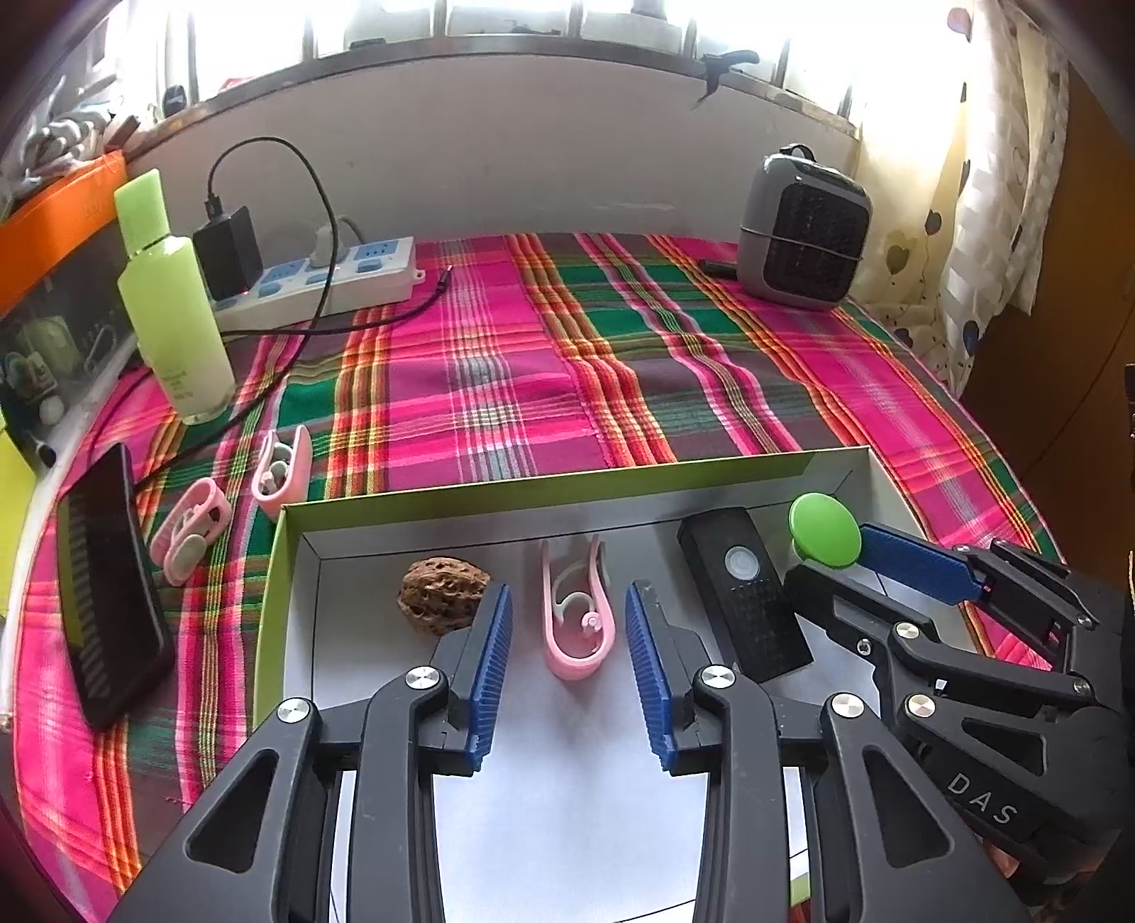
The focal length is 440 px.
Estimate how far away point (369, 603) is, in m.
0.141
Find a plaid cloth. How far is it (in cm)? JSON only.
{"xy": [565, 351], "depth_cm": 24.4}
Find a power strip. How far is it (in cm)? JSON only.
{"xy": [376, 273], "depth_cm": 25.7}
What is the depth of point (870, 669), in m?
0.134
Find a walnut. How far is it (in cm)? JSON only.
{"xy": [439, 597], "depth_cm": 12.2}
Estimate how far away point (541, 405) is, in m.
0.213
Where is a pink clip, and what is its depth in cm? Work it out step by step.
Position in the image: (577, 645)
Opposite edges: (543, 610), (610, 607)
Apparent size = sqrt((610 - 543)**2 + (610 - 607)**2) = 67 px
Real size ~ 2.0 cm
Depth = focal length * real size / apparent size = 440 * 2.0 / 67 = 13.1 cm
